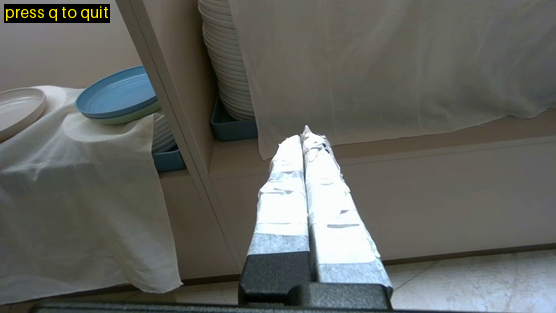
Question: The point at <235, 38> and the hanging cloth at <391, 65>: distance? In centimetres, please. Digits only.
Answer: 25.2

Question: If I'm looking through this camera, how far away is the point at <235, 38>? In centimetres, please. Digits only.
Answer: 43.4

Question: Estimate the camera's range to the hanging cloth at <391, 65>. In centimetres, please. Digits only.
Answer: 45.2

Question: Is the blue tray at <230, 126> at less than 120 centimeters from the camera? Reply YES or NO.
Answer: YES

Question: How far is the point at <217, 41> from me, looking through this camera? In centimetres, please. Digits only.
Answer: 45.7

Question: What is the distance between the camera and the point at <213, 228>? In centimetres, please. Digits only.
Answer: 56.4

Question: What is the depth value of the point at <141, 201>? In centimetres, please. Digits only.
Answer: 49.3

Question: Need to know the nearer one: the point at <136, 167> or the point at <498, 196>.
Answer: point at <136, 167>

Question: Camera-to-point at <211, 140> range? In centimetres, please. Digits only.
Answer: 51.8

